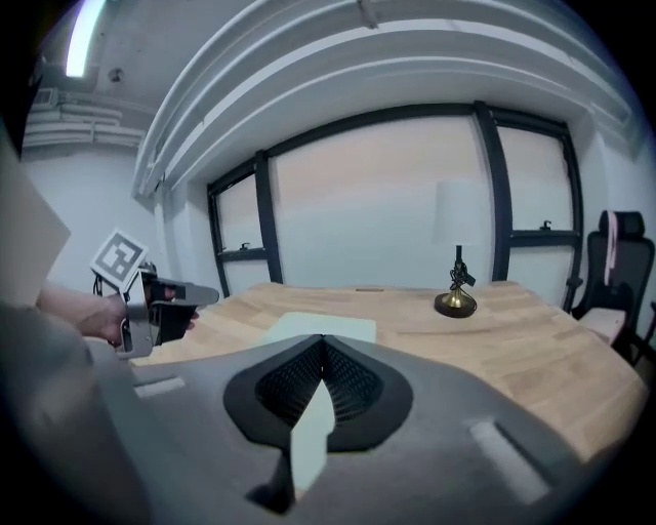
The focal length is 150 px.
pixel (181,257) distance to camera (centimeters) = 155
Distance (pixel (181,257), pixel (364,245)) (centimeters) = 216
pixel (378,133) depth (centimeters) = 80
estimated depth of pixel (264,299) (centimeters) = 66
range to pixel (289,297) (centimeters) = 65
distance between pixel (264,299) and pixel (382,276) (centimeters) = 72
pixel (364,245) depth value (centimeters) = 99
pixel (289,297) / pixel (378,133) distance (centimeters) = 109
